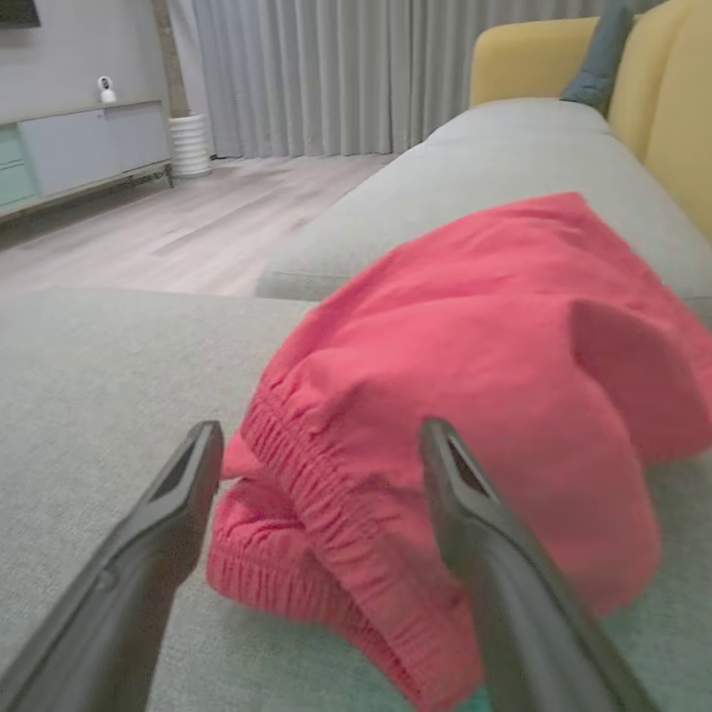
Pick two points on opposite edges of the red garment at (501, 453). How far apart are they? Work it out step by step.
True size ≈ 12.1 cm
Edges: (294, 332), (659, 545)
Size in pixels = √((659 − 294)² + (545 − 332)²) = 423 px
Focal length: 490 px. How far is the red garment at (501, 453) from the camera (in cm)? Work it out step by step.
Distance = focal length × true size / size in pixels = 490 × 12.1 / 423 = 14.0 cm
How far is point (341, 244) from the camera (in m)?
0.611
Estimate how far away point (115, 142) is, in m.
2.576
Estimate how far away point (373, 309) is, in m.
0.160
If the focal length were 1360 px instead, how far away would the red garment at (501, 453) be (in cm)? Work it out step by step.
Distance = focal length × true size / size in pixels = 1360 × 12.1 / 423 = 38.9 cm
